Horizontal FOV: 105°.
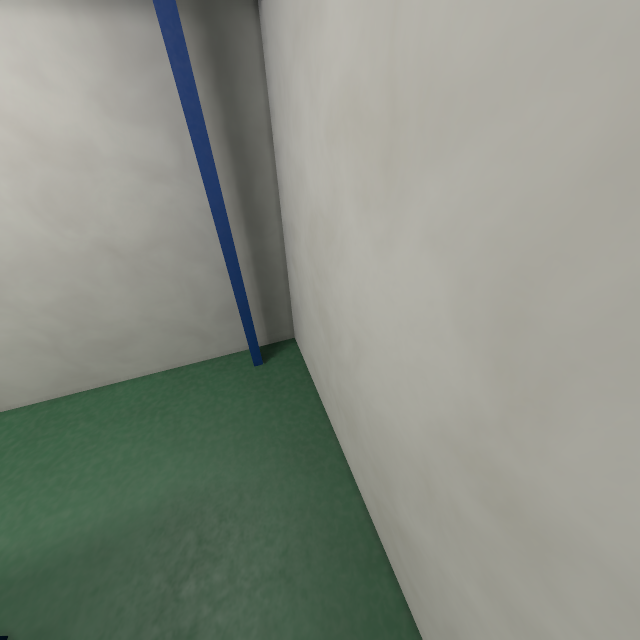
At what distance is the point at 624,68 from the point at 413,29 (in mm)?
383

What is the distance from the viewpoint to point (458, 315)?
50.7 centimetres

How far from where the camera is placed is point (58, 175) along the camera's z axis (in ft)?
4.578

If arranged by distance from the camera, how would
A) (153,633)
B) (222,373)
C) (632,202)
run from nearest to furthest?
(632,202)
(153,633)
(222,373)

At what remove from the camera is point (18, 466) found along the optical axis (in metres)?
1.742

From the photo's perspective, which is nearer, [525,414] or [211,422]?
[525,414]

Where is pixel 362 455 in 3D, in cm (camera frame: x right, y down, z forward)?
(23.7, 75.6, 135.9)

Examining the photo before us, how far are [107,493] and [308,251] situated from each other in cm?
204.8

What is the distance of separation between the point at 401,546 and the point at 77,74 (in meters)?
2.763

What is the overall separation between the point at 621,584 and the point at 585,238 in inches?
19.15

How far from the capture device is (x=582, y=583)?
39.4 centimetres

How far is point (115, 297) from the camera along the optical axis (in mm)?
1873

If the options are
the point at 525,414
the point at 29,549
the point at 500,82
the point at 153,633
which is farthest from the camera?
the point at 29,549

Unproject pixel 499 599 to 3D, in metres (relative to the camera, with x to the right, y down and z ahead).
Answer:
(0.431, 0.671, 0.585)

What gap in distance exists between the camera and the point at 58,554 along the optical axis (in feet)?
4.512

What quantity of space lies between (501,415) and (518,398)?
0.197 ft

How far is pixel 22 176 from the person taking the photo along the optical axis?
135.0cm

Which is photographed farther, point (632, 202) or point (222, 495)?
point (222, 495)

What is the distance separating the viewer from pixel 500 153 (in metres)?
0.365

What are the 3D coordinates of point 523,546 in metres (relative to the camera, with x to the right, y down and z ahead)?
(0.406, 0.451, 0.485)

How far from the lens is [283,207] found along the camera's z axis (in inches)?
71.28

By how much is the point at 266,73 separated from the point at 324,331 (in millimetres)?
1563

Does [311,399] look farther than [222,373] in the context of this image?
No
